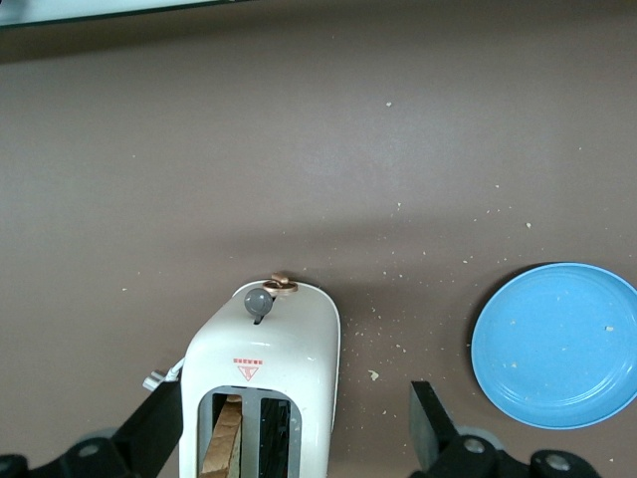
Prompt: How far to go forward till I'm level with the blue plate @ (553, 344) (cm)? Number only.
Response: 27.9

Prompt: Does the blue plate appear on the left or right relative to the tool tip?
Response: right

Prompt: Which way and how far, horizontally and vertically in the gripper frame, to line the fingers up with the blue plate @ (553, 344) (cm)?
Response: 28.2 to the right, 8.1 down

